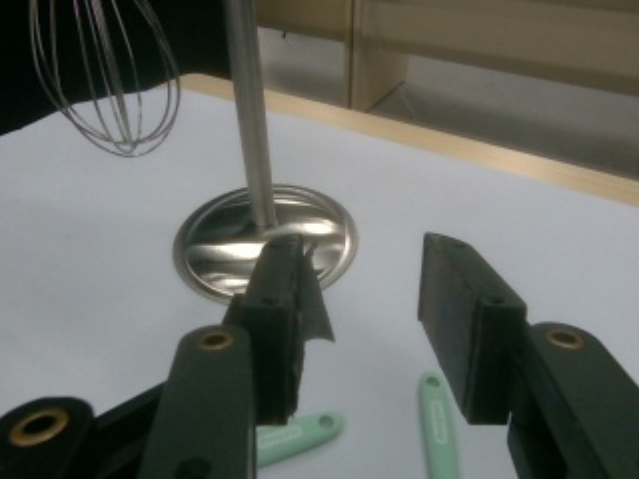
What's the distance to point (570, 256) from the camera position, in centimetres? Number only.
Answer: 34.2
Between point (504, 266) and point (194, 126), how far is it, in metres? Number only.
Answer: 0.366
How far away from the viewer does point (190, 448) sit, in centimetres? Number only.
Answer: 4.9
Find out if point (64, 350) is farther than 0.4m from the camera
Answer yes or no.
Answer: no
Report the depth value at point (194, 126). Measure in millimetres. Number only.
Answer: 502
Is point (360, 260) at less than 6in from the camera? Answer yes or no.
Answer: no
